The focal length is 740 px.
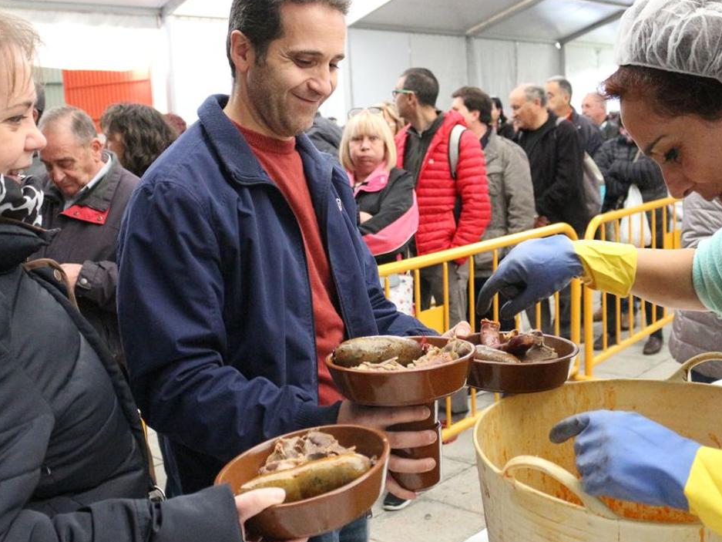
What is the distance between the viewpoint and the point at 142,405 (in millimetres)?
1559

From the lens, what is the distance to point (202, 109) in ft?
5.71

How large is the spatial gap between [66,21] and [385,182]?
6454mm

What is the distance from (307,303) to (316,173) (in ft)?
1.22

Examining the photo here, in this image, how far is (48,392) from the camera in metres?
1.13

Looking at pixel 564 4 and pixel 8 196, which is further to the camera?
pixel 564 4

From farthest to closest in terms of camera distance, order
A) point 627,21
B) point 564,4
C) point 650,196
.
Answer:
1. point 564,4
2. point 650,196
3. point 627,21

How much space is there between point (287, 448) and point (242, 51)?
93cm

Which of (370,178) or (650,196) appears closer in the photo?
(370,178)

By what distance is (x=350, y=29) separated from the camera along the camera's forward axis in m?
12.4

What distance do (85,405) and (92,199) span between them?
232cm

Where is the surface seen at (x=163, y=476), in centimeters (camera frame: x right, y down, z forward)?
(-113, 117, 423)

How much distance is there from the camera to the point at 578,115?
7171mm

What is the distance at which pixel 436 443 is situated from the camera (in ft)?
4.93

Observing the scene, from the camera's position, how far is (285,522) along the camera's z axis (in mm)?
1140

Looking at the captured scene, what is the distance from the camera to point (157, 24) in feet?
33.3

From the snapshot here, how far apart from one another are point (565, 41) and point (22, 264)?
18.3 meters

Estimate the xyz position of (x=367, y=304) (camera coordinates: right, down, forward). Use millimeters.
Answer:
(14, 82, 1852)

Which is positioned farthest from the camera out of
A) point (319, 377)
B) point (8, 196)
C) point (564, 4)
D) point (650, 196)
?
point (564, 4)

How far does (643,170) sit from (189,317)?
551cm

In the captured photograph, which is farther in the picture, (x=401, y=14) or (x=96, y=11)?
(x=401, y=14)

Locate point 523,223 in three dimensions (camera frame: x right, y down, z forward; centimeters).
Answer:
(115, -34, 529)

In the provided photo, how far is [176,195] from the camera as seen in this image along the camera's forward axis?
1.51 metres
